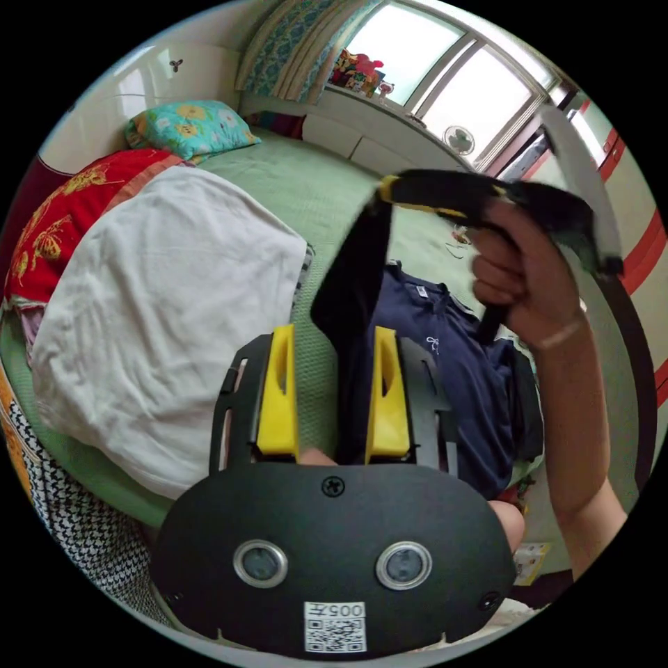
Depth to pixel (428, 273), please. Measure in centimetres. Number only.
56.2
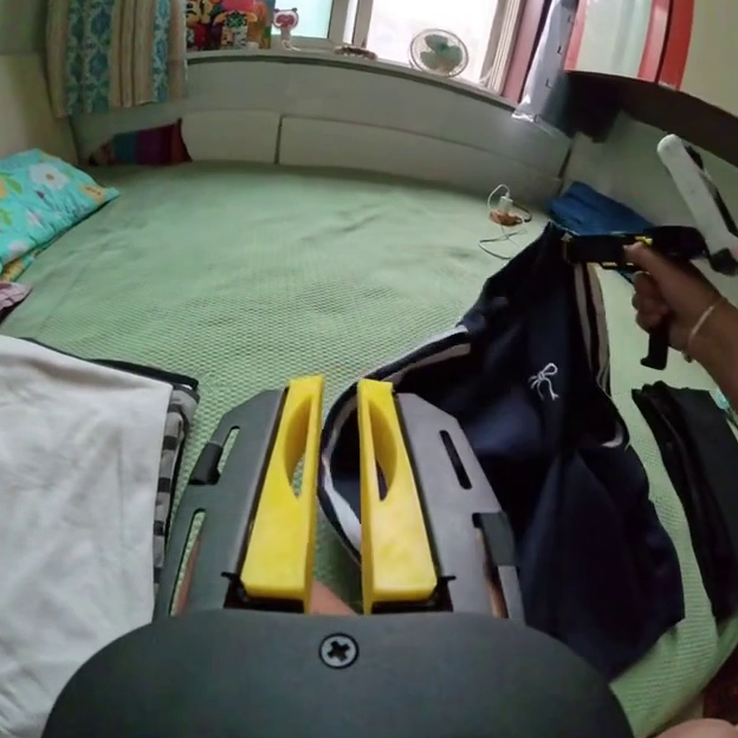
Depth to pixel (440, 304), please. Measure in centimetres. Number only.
56.4
